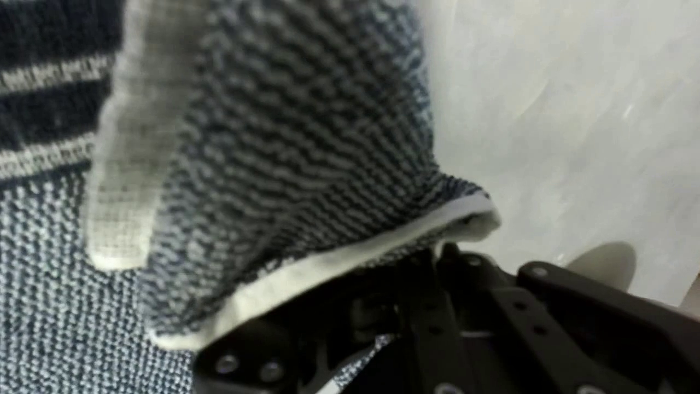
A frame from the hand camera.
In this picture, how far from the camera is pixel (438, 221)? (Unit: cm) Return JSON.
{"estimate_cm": 13.3}
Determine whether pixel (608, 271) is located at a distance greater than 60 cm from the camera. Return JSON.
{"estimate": false}
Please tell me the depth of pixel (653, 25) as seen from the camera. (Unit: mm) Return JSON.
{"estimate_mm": 210}
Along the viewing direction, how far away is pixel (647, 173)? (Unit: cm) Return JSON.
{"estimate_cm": 28.9}
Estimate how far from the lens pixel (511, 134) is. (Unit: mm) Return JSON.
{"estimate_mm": 205}
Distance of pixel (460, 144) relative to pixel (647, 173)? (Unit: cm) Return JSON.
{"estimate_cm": 18.8}
